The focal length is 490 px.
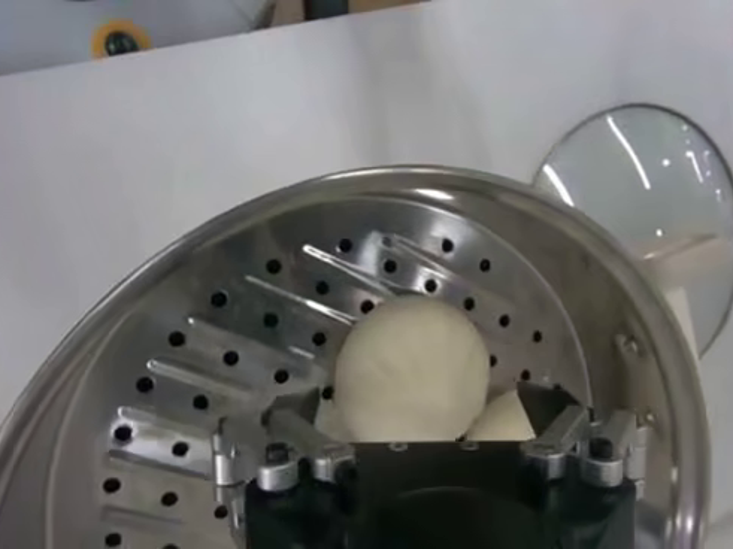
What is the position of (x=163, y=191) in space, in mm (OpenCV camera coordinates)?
(-140, -57, 351)

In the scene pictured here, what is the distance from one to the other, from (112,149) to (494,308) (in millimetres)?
271

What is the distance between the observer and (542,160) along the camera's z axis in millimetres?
438

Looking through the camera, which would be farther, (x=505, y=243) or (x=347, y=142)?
(x=347, y=142)

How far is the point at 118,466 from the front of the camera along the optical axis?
215 millimetres

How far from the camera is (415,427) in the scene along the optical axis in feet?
0.780

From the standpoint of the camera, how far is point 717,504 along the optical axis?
53.5 cm

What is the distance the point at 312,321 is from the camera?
235 millimetres

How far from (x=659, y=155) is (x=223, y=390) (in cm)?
46.9

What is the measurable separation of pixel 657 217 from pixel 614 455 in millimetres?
418

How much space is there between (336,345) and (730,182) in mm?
504

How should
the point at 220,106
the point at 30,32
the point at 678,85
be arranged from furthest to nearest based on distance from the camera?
the point at 30,32 > the point at 678,85 > the point at 220,106

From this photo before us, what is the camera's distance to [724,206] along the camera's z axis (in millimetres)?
505

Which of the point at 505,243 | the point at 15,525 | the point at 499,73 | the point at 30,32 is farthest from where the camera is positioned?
the point at 30,32

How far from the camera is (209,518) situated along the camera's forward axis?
0.749 feet

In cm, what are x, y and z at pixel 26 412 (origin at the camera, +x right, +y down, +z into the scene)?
(-10.0, 4.1, 15.1)

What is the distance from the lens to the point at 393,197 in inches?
9.53

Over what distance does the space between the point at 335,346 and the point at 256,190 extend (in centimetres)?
17.5

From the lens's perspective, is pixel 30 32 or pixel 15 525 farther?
pixel 30 32

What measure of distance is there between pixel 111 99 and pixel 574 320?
1.074 ft

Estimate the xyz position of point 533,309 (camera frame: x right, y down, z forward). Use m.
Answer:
(0.094, 0.020, 0.269)

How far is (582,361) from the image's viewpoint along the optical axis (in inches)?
10.91

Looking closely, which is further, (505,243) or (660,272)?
(660,272)
